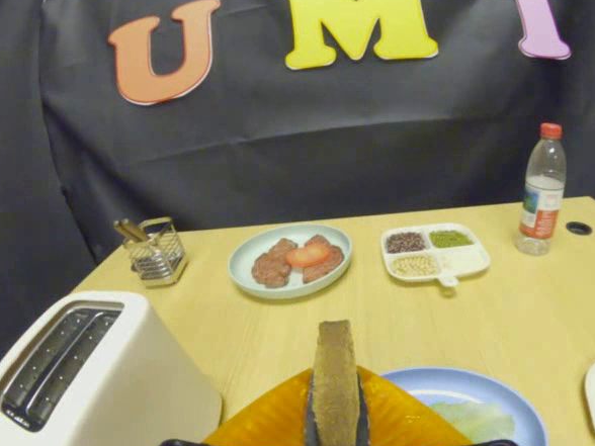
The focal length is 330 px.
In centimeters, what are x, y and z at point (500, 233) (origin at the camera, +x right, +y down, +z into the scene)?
(38.0, 2.1, 53.1)

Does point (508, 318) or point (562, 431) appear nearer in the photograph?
point (562, 431)

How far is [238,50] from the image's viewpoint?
2.177ft

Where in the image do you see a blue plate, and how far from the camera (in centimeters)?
[502,403], 19.9 centimeters

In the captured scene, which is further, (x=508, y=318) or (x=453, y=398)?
(x=508, y=318)

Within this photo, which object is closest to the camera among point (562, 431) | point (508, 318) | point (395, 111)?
point (562, 431)

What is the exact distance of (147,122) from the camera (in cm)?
73.6

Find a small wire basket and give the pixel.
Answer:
(156, 251)

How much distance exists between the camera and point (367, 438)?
0.074 metres

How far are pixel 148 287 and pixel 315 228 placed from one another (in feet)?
1.106

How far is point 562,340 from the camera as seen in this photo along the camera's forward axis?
0.858 ft

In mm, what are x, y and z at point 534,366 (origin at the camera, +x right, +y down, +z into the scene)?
(244, 178, 243)

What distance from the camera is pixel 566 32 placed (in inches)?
18.69

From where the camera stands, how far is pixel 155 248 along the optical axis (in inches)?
19.89

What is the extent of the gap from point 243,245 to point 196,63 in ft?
1.719

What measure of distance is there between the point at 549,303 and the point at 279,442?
1.394ft

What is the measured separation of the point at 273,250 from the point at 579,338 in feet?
1.652

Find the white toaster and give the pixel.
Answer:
(97, 392)

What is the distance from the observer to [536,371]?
0.775 ft

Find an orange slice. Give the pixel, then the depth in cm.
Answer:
(269, 425), 8.7 cm

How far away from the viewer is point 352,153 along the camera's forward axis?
0.734 metres

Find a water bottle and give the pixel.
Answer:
(542, 190)
